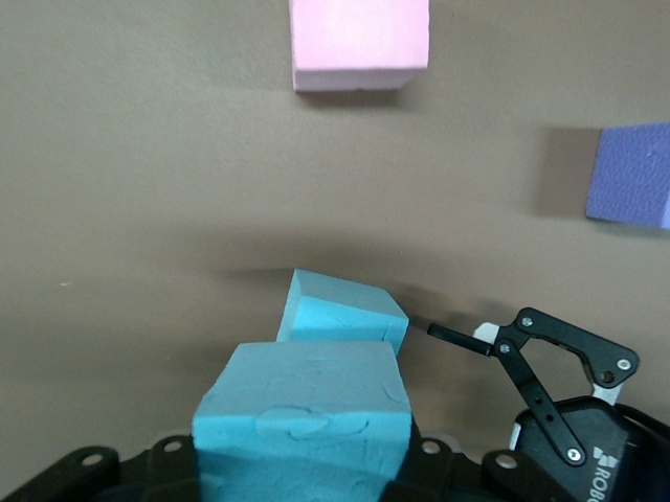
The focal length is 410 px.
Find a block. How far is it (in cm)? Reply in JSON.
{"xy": [352, 44], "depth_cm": 18.4}
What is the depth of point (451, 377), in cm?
29.5
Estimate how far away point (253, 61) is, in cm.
23.2
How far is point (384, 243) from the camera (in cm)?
26.6
